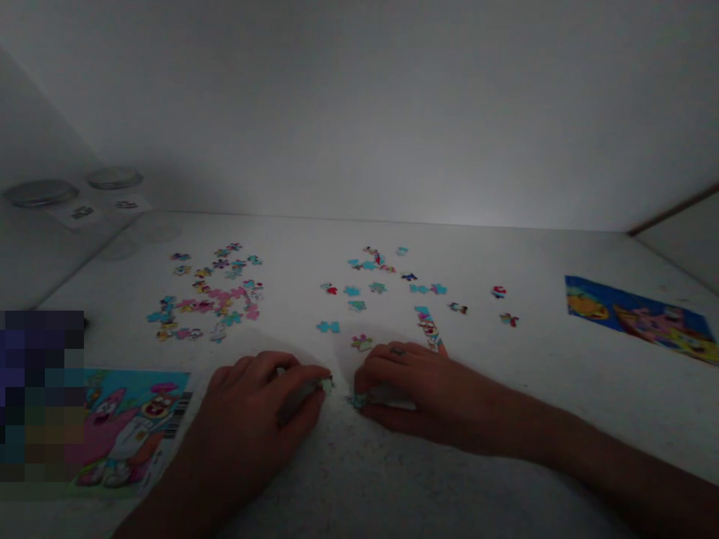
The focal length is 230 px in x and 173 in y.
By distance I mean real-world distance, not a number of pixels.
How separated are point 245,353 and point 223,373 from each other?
0.131 ft

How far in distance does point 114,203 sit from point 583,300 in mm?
621

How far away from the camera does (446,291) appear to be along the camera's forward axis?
13.21 inches

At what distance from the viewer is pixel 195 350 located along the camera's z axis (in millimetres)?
221

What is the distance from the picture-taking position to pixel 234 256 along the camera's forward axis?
12.63 inches

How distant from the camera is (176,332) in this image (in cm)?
22.8

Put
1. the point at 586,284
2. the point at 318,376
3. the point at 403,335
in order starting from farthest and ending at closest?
the point at 586,284 → the point at 403,335 → the point at 318,376

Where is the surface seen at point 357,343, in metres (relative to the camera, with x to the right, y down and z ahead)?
(-0.003, 0.107, 0.256)

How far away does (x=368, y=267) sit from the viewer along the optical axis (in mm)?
345

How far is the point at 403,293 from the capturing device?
0.320m

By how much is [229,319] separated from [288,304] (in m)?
0.070

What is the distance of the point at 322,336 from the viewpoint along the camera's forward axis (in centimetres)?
25.7

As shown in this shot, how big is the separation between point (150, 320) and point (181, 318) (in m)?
0.032

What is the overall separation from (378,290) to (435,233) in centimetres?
17.9

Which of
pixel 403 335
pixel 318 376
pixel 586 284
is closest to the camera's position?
pixel 318 376

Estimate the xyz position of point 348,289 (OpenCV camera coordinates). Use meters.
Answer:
(-0.016, 0.035, 0.309)

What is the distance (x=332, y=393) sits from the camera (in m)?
0.217

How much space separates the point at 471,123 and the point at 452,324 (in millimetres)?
412

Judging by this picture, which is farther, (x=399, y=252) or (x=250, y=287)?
(x=399, y=252)

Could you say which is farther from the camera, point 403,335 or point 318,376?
point 403,335

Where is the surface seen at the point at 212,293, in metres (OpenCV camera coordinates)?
(-0.183, 0.040, 0.270)

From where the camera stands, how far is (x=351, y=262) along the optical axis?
0.348 m

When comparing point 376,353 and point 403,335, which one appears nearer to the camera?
point 376,353
